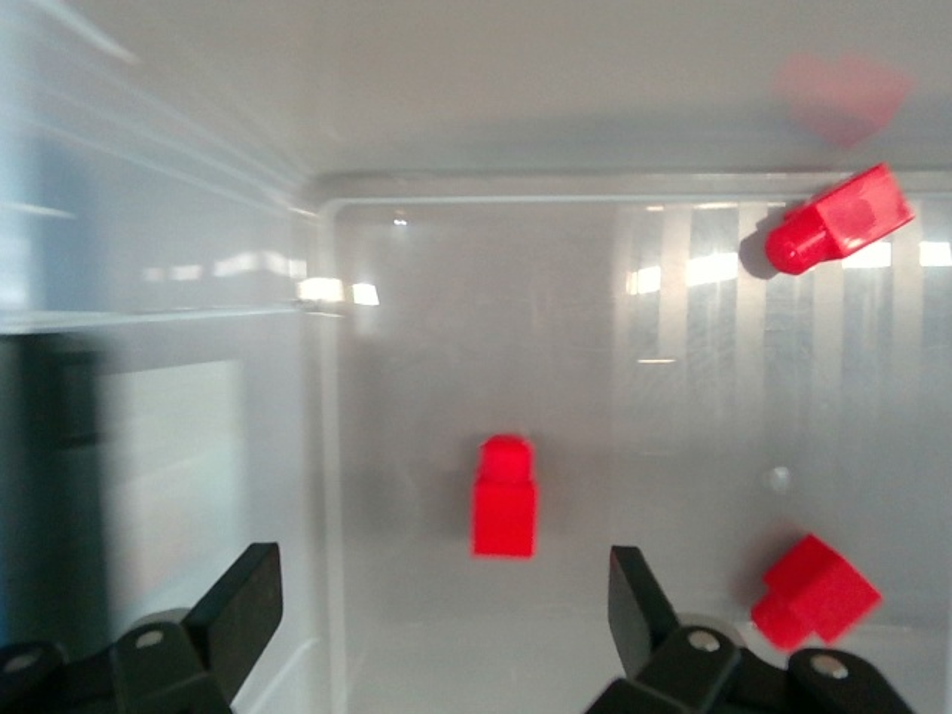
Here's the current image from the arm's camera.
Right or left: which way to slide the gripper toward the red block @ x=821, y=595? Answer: right
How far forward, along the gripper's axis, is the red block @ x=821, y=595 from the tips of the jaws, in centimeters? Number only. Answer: 11.9
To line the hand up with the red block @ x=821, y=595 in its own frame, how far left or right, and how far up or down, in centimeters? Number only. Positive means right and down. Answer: (18.2, 6.6)
